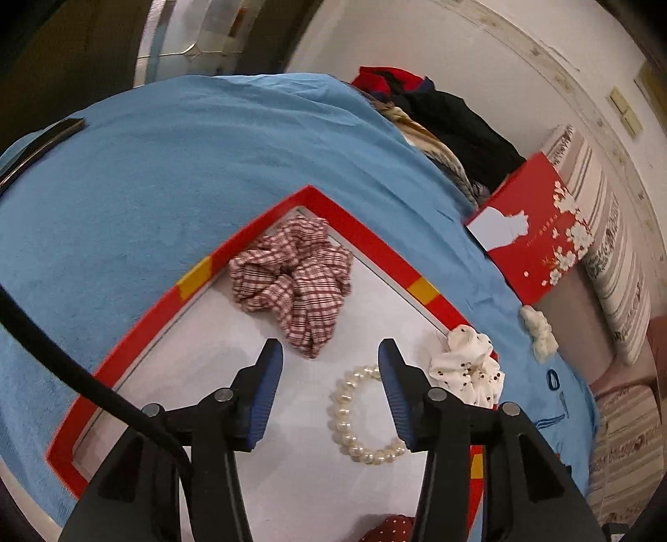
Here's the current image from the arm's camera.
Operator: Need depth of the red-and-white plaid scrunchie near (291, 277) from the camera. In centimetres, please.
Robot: 15.3 centimetres, roughly.
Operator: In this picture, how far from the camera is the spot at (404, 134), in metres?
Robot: I'd estimate 0.497 metres.
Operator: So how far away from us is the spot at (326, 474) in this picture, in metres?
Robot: I'd estimate 0.119 metres.
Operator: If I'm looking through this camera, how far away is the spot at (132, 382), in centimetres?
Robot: Close to 9.7 centimetres.
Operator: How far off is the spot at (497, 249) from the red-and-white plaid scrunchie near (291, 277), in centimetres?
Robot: It comes to 43.4 centimetres.
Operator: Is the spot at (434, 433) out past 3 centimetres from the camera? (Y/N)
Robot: Y.
